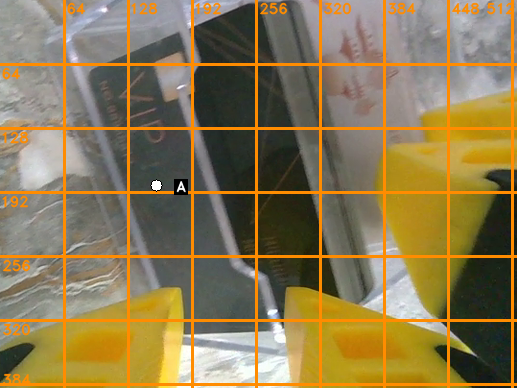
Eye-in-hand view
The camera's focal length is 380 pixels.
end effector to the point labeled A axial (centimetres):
3
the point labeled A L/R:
left
